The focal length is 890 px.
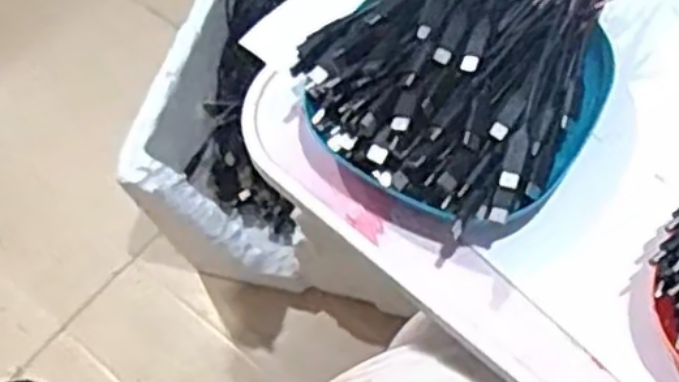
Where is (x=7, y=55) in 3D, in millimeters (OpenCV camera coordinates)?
(-418, -175, 1204)

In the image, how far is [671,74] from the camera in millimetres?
456

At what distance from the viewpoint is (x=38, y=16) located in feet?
4.014

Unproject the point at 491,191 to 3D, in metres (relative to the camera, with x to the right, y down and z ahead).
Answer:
(0.069, 0.000, 0.398)

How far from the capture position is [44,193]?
3.514 ft

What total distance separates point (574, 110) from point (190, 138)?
525 millimetres

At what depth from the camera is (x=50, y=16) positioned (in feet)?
4.001

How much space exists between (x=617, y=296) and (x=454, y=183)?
9.4 cm

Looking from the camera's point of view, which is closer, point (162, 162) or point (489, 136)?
point (489, 136)

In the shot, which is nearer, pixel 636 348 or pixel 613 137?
pixel 636 348

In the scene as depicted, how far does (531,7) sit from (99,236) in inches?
28.34

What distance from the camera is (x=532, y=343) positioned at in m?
0.399

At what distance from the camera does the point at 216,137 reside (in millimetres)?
913

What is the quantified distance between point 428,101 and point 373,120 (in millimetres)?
26

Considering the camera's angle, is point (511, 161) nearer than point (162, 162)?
Yes

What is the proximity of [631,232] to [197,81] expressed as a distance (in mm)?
548

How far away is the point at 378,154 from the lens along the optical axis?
405 millimetres

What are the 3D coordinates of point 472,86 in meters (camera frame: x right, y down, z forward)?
(0.062, -0.049, 0.410)

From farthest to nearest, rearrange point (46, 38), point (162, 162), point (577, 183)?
point (46, 38)
point (162, 162)
point (577, 183)

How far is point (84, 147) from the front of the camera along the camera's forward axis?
1.072 metres

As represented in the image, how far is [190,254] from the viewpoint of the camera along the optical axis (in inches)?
36.18

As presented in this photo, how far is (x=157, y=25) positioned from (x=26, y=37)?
18.3 centimetres

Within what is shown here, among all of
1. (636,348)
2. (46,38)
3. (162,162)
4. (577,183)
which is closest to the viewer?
(636,348)
